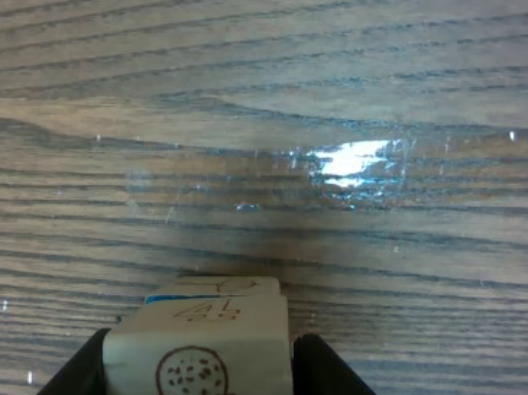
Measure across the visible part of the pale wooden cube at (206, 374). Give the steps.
Physical span ~ 3.0 cm
Edges: (106, 380), (289, 370)
Span in the image = sqrt((289 - 106)**2 + (380 - 370)**2) = 183 px
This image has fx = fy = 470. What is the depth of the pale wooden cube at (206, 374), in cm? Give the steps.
Depth = focal length * physical span / span in the image = 470 * 3.0 / 183 = 7.7 cm
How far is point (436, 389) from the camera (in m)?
0.125
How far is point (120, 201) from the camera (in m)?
0.140
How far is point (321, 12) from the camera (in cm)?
13.5
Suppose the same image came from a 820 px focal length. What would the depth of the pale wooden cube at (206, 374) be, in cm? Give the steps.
Depth = focal length * physical span / span in the image = 820 * 3.0 / 183 = 13.4 cm
